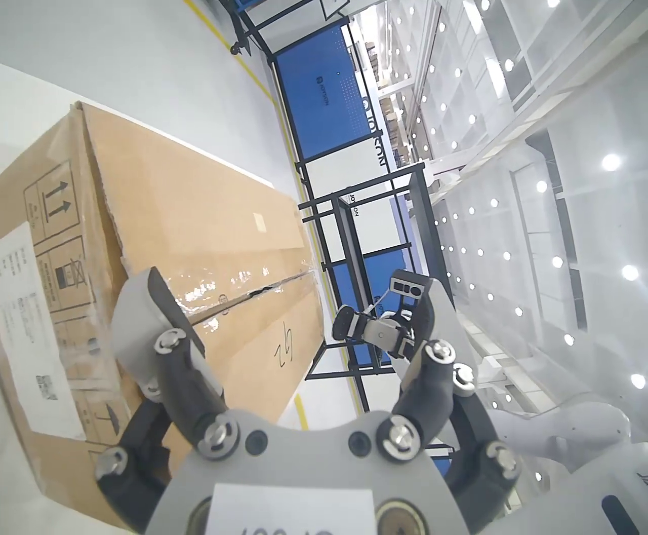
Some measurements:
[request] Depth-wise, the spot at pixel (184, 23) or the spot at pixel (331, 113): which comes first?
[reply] the spot at pixel (184, 23)
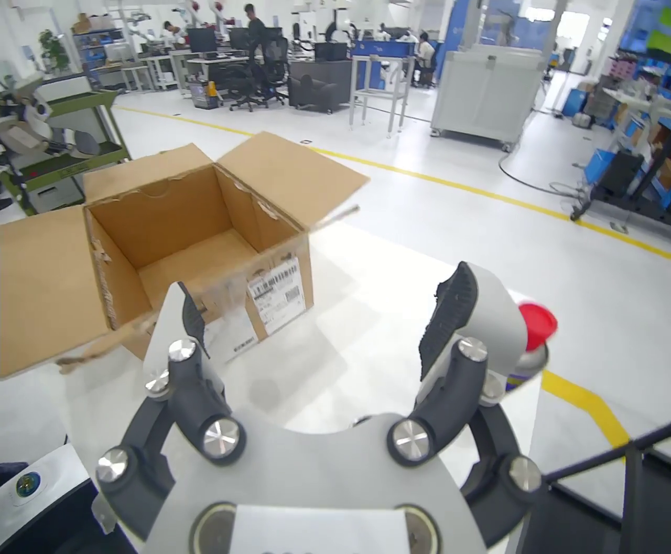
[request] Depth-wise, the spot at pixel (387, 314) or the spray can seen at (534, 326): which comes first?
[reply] the spray can seen at (534, 326)
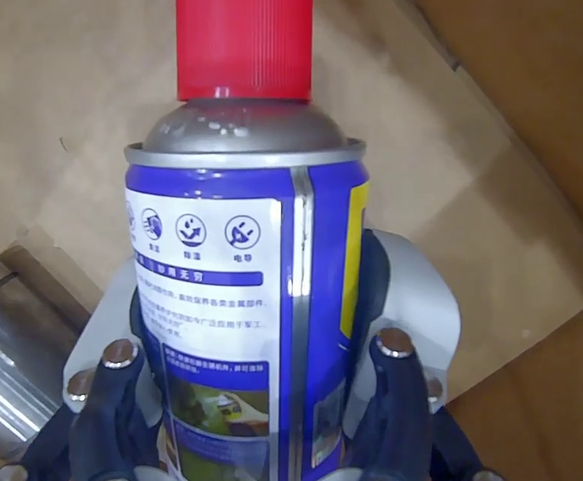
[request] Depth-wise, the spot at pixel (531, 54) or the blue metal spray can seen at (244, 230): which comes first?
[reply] the blue metal spray can seen at (244, 230)
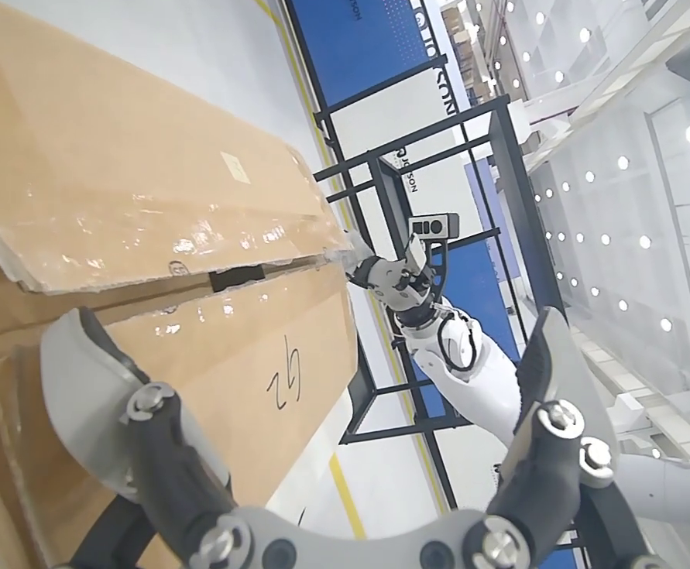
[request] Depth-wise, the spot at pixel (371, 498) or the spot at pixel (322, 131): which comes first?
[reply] the spot at pixel (371, 498)
